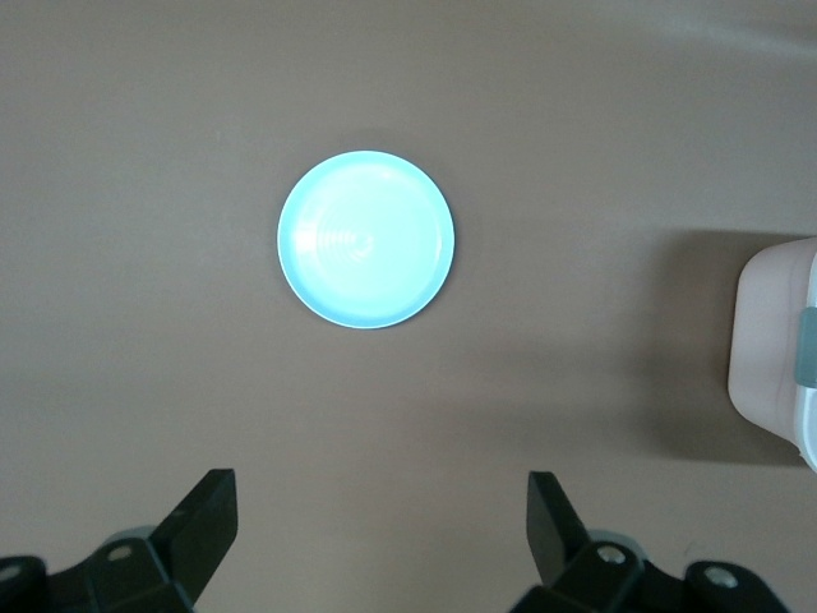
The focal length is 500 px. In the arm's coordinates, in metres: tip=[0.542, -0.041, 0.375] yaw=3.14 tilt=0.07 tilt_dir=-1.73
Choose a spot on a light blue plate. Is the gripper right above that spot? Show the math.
Light blue plate: pixel (364, 226)
Spot straight below the gripper: (400, 361)
Gap right in the picture ≈ -0.035 m
Gap up in the picture ≈ 0.146 m
Picture right, in the arm's axes = (cos(yaw), sin(yaw)) = (cos(3.14), sin(3.14)) = (-1.000, 0.002)
Picture up, in the arm's axes = (-sin(yaw), cos(yaw)) = (-0.002, -1.000)
Move = gap right × picture right + gap up × picture up = -0.035 × (-1.000, 0.002) + 0.146 × (-0.002, -1.000) = (0.035, -0.146) m
New position = tip + move = (0.542, -0.041) + (0.035, -0.146) = (0.577, -0.187) m
Distance to move = √(0.035² + (-0.146)²) = 0.150 m
Lined up (within 0.02 m)? 0.150 ≥ 0.02, so no
